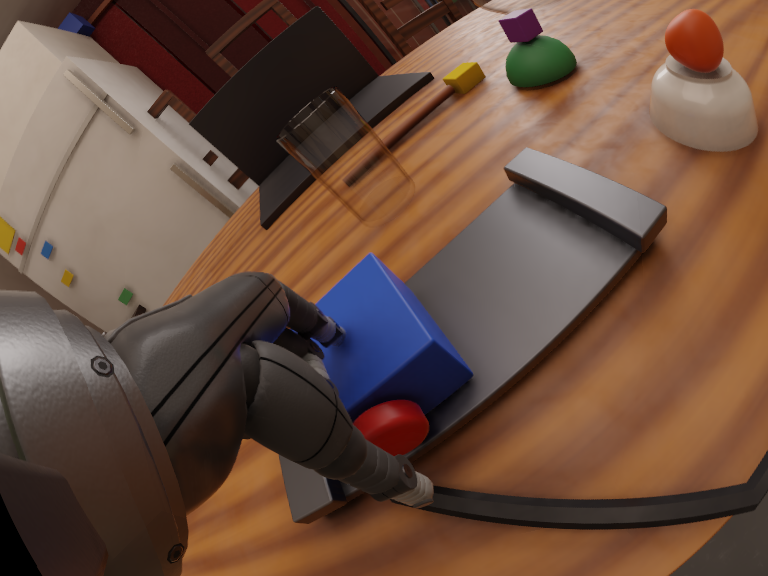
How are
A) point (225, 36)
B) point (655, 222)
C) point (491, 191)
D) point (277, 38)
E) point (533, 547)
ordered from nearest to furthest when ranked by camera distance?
point (533, 547) → point (655, 222) → point (491, 191) → point (277, 38) → point (225, 36)

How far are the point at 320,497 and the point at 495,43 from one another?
72.6 centimetres

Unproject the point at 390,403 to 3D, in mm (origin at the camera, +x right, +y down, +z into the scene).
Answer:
(3, 55, 151)

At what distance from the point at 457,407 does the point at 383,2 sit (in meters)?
1.871

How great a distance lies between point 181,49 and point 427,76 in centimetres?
213.7

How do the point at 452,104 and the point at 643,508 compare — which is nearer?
the point at 643,508

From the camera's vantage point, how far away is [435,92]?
0.494 metres

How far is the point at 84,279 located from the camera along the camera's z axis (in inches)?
47.93

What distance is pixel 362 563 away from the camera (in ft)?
0.518

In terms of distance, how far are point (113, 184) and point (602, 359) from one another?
1.708 meters

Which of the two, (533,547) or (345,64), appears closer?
(533,547)

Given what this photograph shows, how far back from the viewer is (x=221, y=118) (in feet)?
2.221

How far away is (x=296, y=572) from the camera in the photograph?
175 millimetres

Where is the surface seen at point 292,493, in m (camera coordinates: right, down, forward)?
(-0.062, 0.138, 0.186)

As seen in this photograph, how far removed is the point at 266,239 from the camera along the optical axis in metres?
0.570

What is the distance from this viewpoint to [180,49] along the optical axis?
1.515m

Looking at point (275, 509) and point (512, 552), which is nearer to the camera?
point (512, 552)

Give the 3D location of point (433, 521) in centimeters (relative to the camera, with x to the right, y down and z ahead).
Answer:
(2.8, 13.3, 15.4)

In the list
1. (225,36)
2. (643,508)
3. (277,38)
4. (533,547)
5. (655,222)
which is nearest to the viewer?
(643,508)

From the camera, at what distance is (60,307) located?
6.615 ft

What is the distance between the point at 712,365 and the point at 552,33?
562 millimetres

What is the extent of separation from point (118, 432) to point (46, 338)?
0.051 ft

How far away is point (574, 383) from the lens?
0.152 meters
